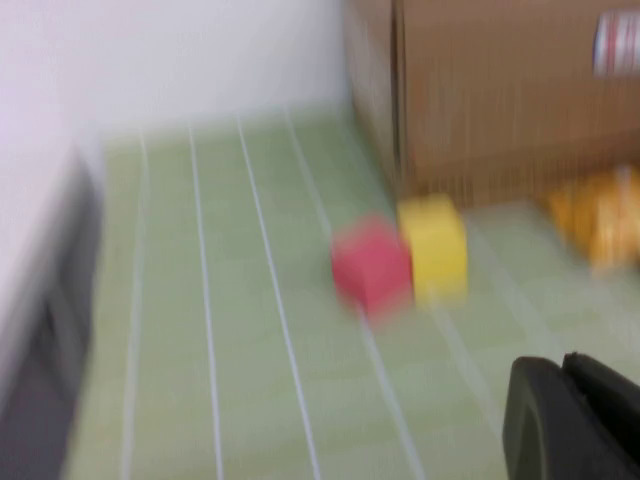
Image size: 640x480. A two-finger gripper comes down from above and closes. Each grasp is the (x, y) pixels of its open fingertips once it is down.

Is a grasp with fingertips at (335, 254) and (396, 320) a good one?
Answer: Yes

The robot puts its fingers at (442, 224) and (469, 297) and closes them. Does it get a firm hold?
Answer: No

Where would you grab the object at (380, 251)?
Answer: [[354, 310], [469, 261]]

